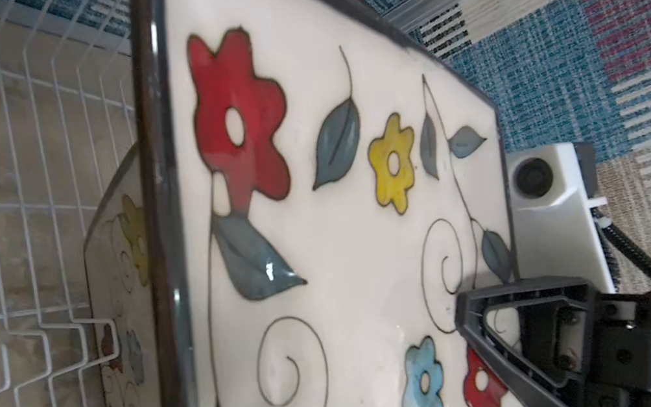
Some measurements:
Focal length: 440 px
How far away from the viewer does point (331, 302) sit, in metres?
Depth: 0.129 metres.

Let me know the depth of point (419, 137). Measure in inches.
Close to 7.3 inches.

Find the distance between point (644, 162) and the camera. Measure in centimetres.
Roughly 64.5 centimetres from the viewpoint.

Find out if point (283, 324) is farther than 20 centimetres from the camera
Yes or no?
No.

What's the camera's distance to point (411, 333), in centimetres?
Its depth is about 16.6 centimetres.

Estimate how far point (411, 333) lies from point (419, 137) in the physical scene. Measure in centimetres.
It's about 7.2 centimetres.

